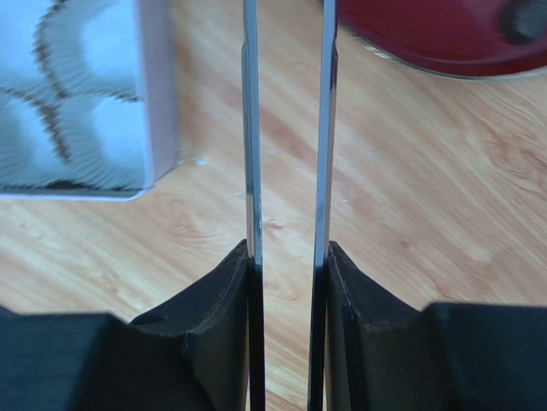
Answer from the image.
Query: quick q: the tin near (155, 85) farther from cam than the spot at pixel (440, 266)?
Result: Nope
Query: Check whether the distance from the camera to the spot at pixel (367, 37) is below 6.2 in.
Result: Nope
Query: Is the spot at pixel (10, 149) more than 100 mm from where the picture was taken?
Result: Yep
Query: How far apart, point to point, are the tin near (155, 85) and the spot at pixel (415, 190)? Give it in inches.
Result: Around 7.8 in
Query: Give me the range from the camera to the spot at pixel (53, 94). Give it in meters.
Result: Around 0.229 m
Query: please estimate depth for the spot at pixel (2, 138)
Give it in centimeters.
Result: Around 23.8 cm
